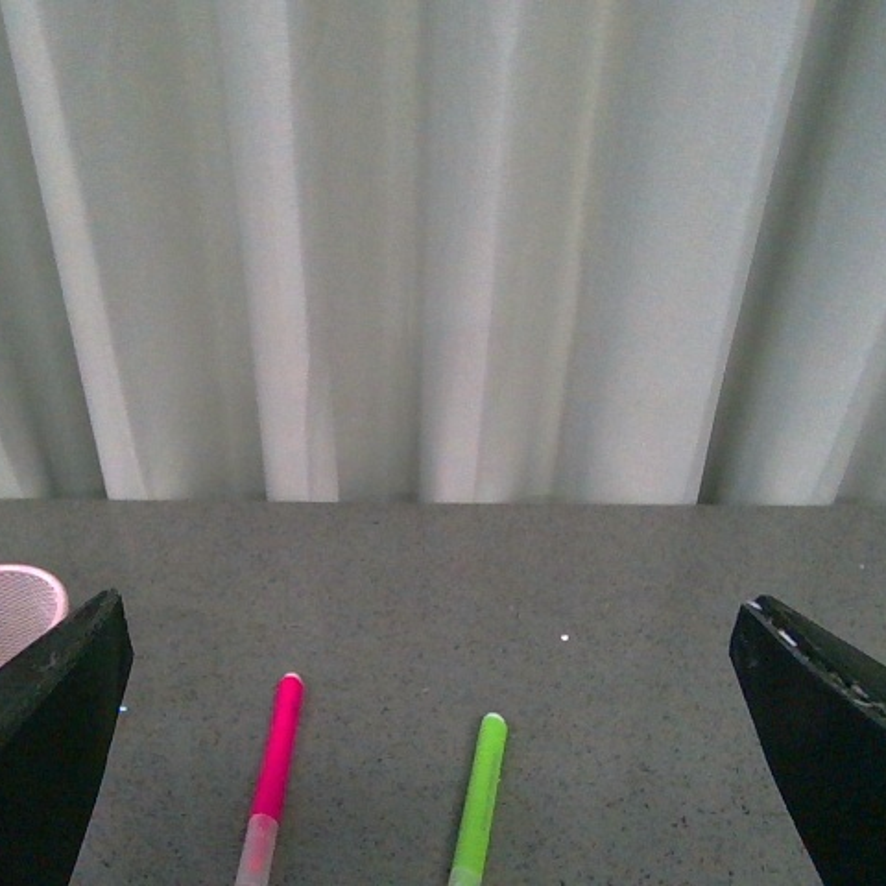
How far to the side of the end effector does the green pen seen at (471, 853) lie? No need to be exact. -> From here, 5cm to the right.
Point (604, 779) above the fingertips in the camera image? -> No.
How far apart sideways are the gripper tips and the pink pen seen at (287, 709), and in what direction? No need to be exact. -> About 5cm to the left, I think.
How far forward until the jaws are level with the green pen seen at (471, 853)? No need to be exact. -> About 13cm.
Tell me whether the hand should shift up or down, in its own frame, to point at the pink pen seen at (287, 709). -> Go down.
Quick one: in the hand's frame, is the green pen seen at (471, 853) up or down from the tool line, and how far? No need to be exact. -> About 28cm down.
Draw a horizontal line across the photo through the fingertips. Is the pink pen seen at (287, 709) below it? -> Yes.
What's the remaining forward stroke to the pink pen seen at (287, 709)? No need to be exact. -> That'd be 22cm.
